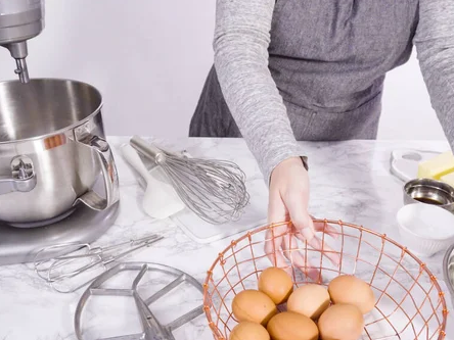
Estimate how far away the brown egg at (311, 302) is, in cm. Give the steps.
Edges: (286, 301), (330, 301)
Physical size: about 5.0 cm
Size in the image = 330 - 286 = 44 px
Focal length: about 520 px
Depth = focal length * physical size / size in the image = 520 * 5.0 / 44 = 59.1 cm
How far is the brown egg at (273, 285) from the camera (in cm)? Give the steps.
Edges: (261, 272), (289, 296)
Physical size: about 4.3 cm
Size in the image = sqrt((289 - 261)^2 + (296 - 272)^2) = 37 px
Depth = focal length * physical size / size in the image = 520 * 4.3 / 37 = 60.4 cm
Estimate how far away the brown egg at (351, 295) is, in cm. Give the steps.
Edges: (328, 285), (375, 301)
Physical size: about 5.7 cm
Size in the image = sqrt((375 - 328)^2 + (301 - 285)^2) = 50 px
Depth = focal length * physical size / size in the image = 520 * 5.7 / 50 = 59.3 cm
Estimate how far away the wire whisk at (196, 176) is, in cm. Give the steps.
Edges: (135, 136), (222, 223)
Physical size: about 20.9 cm
Size in the image = sqrt((222 - 135)^2 + (223 - 136)^2) = 123 px
Depth = focal length * physical size / size in the image = 520 * 20.9 / 123 = 88.4 cm
